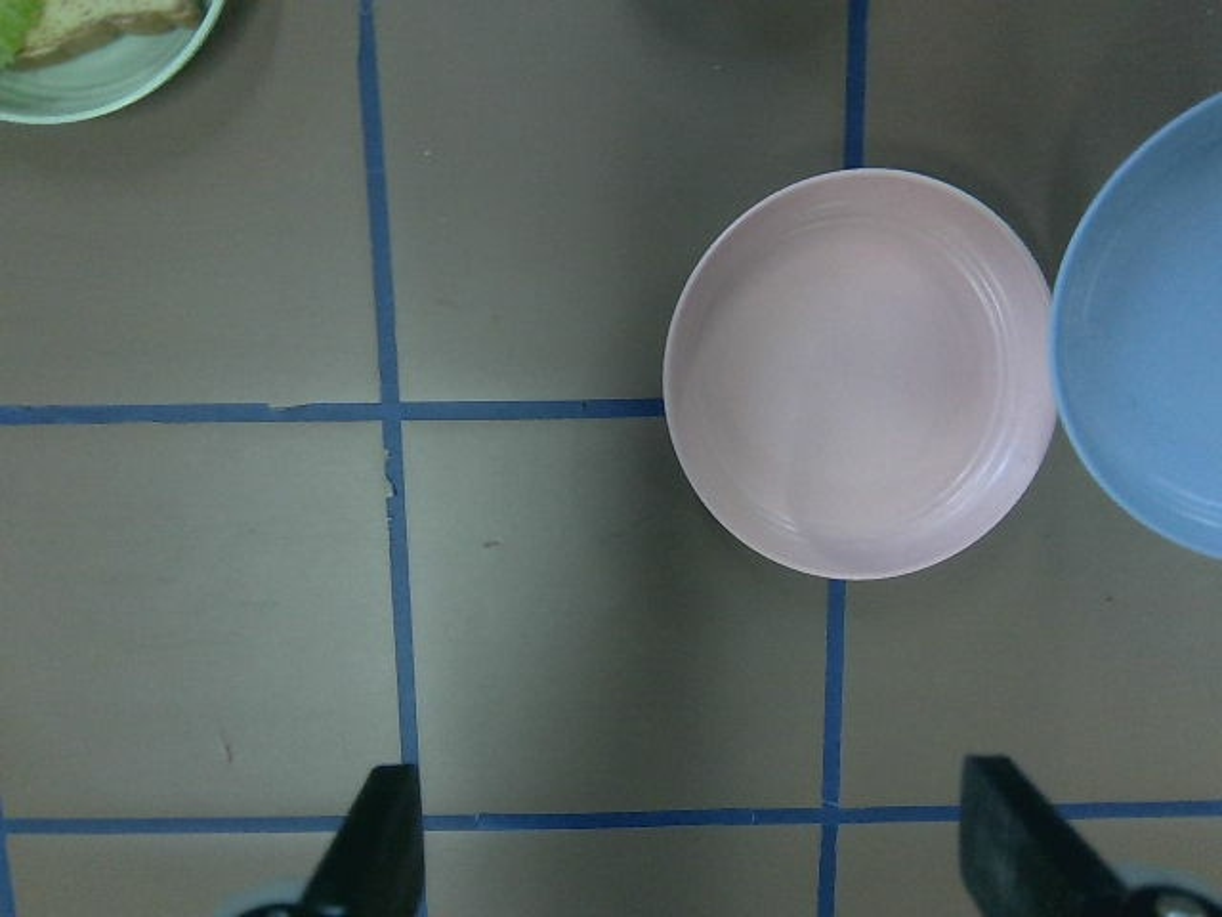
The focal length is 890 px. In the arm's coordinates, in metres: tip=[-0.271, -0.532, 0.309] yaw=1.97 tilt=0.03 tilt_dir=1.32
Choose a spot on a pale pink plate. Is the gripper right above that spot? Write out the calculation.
Pale pink plate: pixel (860, 390)
Where the gripper would land: (630, 491)
Offset right in the image ≈ 0.123 m
Offset up in the image ≈ 0.052 m
Image right, in the arm's axes = (cos(yaw), sin(yaw)) = (cos(1.97), sin(1.97)) = (-0.389, 0.921)
Image up, in the arm's axes = (-sin(yaw), cos(yaw)) = (-0.921, -0.389)
Move = offset right × image right + offset up × image up = 0.123 × (-0.389, 0.921) + 0.052 × (-0.921, -0.389) = (-0.096, 0.093) m
New position = tip + move = (-0.271, -0.532) + (-0.096, 0.093) = (-0.367, -0.439) m
Distance to move = √((-0.096)² + 0.093²) = 0.134 m
Lined up (within 0.02 m)? 0.134 ≥ 0.02, so no
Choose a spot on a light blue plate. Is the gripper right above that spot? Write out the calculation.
Light blue plate: pixel (1138, 285)
Where the gripper would land: (630, 491)
Offset right in the image ≈ 0.249 m
Offset up in the image ≈ 0.102 m
Image right, in the arm's axes = (cos(yaw), sin(yaw)) = (cos(1.97), sin(1.97)) = (-0.389, 0.921)
Image up, in the arm's axes = (-sin(yaw), cos(yaw)) = (-0.921, -0.389)
Move = offset right × image right + offset up × image up = 0.249 × (-0.389, 0.921) + 0.102 × (-0.921, -0.389) = (-0.191, 0.190) m
New position = tip + move = (-0.271, -0.532) + (-0.191, 0.190) = (-0.462, -0.342) m
Distance to move = √((-0.191)² + 0.190²) = 0.269 m
Lined up (within 0.02 m)? 0.269 ≥ 0.02, so no
